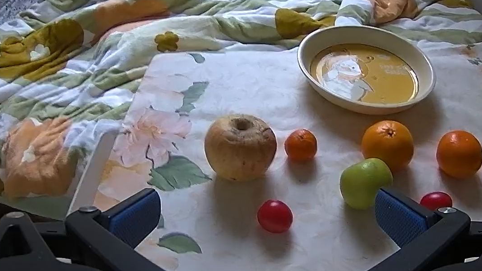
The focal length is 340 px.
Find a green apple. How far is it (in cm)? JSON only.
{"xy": [360, 181], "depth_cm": 29.7}
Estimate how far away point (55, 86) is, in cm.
76.7
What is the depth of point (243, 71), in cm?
48.5
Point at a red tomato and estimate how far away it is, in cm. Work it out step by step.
Pixel: (273, 215)
Opposite edges: (259, 208), (291, 224)
Apparent span = √((291 - 259)² + (224 - 208)²) = 36 px
Real span ≈ 3.3 cm
Distance = focal length × real span / apparent span = 340 × 3.3 / 36 = 31.2 cm
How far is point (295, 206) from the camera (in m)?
0.324
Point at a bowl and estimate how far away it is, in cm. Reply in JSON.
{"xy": [315, 43], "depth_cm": 49.7}
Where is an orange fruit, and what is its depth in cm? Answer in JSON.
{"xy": [388, 140], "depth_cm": 32.8}
